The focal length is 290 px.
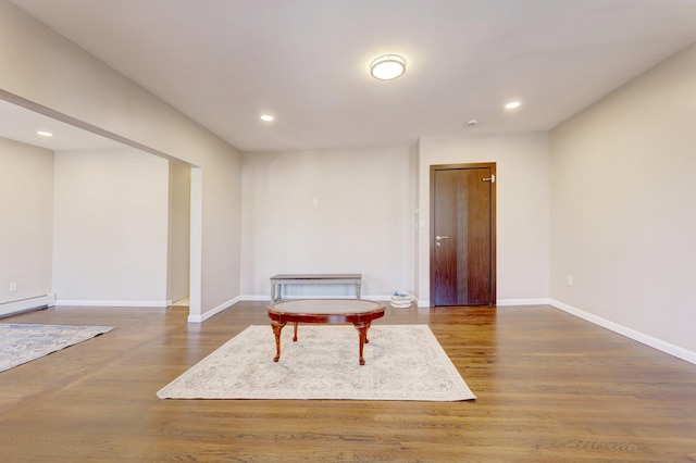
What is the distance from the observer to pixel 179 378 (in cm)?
214

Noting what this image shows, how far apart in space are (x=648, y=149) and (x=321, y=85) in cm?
305

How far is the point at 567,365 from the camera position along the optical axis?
7.66 ft

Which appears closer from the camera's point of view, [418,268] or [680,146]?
[680,146]

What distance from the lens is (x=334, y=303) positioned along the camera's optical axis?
8.91 feet

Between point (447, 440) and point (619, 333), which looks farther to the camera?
point (619, 333)

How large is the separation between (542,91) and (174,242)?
5.23 m

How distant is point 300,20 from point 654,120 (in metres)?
3.14

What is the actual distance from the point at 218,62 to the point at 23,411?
2.67m

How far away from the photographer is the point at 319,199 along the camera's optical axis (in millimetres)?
4848

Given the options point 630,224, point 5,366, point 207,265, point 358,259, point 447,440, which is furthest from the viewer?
point 358,259

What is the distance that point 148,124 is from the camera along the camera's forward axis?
9.24 feet

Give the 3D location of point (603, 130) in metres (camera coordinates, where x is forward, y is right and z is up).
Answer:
(3.21, 2.78, 1.10)

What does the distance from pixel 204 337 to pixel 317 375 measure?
1524mm

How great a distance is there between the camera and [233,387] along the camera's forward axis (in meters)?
2.02

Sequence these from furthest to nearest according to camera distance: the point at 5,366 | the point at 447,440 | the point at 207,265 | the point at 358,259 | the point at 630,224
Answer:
the point at 358,259 > the point at 207,265 > the point at 630,224 > the point at 5,366 > the point at 447,440

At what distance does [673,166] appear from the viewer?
8.11ft

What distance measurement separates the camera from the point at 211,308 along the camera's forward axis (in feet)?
12.8

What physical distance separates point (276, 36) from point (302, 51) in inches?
9.1

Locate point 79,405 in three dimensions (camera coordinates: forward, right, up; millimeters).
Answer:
(1828, -1663, -1083)

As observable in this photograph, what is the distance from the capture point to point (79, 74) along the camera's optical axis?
2.15 metres

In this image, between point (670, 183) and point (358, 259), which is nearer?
point (670, 183)

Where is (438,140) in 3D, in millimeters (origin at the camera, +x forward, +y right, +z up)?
(4297, 1324, 1324)
